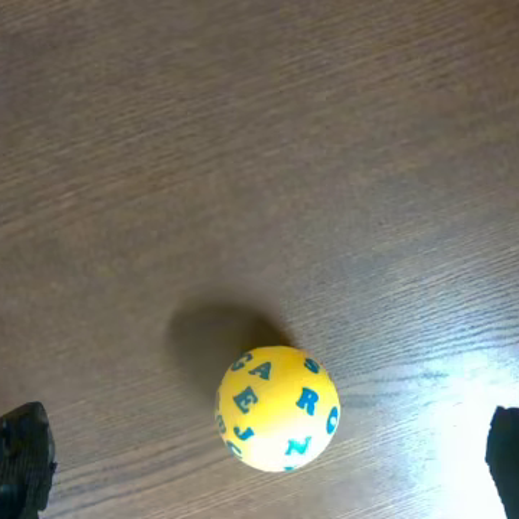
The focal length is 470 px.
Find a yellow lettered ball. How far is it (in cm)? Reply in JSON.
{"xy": [277, 404], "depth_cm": 22.7}
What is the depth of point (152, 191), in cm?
26.4
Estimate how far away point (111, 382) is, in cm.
27.9
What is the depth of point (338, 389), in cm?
29.4
